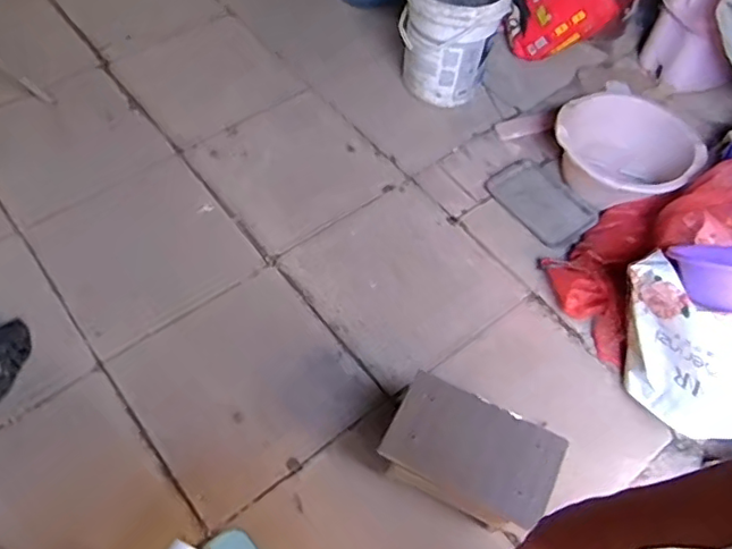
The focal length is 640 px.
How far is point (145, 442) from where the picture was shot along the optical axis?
5.007 feet

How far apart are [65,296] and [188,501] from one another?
0.691m

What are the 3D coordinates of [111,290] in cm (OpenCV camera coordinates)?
(-70.8, 4.6, 177.6)

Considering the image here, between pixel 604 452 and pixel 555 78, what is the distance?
4.990 feet

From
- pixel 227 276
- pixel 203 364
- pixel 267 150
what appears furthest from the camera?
pixel 267 150

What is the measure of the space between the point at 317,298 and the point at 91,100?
3.547 feet

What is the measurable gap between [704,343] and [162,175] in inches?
62.02

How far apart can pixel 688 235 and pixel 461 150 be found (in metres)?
0.789

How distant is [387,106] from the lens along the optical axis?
2.211m

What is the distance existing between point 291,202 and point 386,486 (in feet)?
2.939

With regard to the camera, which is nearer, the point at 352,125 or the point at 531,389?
the point at 531,389

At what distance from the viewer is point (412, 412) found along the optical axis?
53.74 inches

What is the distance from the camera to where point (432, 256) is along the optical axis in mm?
1873

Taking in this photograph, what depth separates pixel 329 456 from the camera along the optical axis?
4.989ft

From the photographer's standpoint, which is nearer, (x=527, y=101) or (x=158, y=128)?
(x=158, y=128)

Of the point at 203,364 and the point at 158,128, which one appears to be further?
the point at 158,128

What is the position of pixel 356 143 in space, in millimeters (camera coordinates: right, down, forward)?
(-30, -433, 2097)

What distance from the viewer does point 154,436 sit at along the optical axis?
153.7cm

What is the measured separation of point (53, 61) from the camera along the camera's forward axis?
2.321 metres

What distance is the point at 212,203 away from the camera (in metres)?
1.936

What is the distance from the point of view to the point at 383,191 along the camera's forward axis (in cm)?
199.6

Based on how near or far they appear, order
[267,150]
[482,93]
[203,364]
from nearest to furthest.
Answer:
[203,364] < [267,150] < [482,93]

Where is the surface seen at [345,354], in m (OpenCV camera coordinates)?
(-0.053, 0.210, 1.666)
